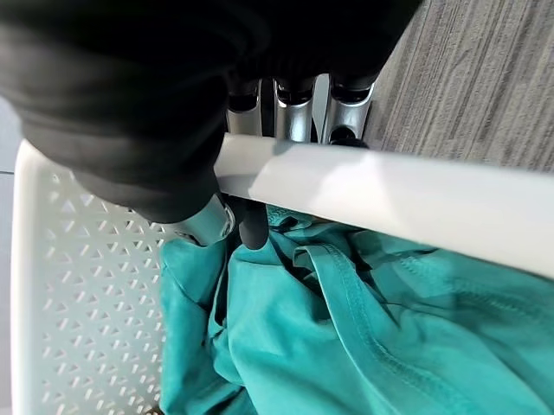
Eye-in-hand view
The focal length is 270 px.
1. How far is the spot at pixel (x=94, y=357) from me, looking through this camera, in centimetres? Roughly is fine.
19
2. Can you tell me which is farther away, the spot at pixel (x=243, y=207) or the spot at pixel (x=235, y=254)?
spot at pixel (x=235, y=254)
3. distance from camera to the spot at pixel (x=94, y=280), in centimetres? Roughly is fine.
18
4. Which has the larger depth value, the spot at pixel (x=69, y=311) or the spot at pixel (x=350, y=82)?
spot at pixel (x=69, y=311)
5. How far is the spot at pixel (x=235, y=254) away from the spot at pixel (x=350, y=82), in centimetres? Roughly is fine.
11
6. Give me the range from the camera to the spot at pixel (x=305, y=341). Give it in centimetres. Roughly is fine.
14
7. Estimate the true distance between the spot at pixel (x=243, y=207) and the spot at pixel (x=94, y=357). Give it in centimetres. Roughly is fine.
17
